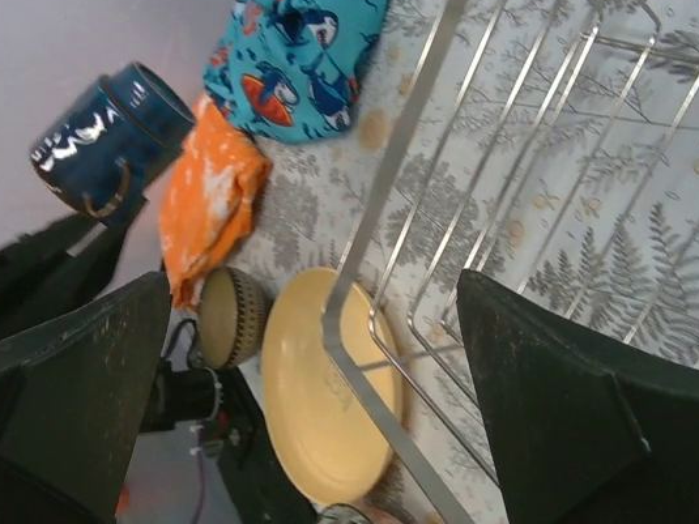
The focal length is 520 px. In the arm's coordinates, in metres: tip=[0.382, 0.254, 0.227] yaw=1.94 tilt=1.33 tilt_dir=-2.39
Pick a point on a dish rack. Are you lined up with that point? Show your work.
Dish rack: at (647, 52)
Where the gripper would land, going straight down: (649, 309)
Error right in the picture: about 0.022 m
Error up in the picture: about 0.133 m
Picture right, in the arm's axes = (cos(yaw), sin(yaw)) = (cos(1.94), sin(1.94)) = (-0.361, 0.933)
Picture up, in the arm's axes = (-sin(yaw), cos(yaw)) = (-0.933, -0.361)
Move = error right * picture right + error up * picture up = 0.022 * (-0.361, 0.933) + 0.133 * (-0.933, -0.361) = (-0.132, -0.027) m
New position = tip + move = (0.382, 0.254) + (-0.132, -0.027) = (0.250, 0.227) m
Length of the move = sqrt((-0.132)^2 + (-0.027)^2) = 0.135 m
Lined up (within 0.02 m)? 0.135 >= 0.02, so no
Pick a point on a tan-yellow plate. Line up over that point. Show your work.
Tan-yellow plate: at (333, 452)
Where the gripper would land, going straight down: (649, 309)
Error right in the picture: about -0.272 m
Error up in the picture: about -0.109 m
Picture right, in the arm's axes = (cos(yaw), sin(yaw)) = (cos(1.94), sin(1.94)) = (-0.361, 0.933)
Picture up, in the arm's axes = (-sin(yaw), cos(yaw)) = (-0.933, -0.361)
Move = error right * picture right + error up * picture up = -0.272 * (-0.361, 0.933) + (-0.109) * (-0.933, -0.361) = (0.200, -0.214) m
New position = tip + move = (0.382, 0.254) + (0.200, -0.214) = (0.582, 0.040) m
Length of the move = sqrt(0.200^2 + (-0.214)^2) = 0.293 m
Lined up before moving (within 0.02 m)? 0.293 >= 0.02, so no
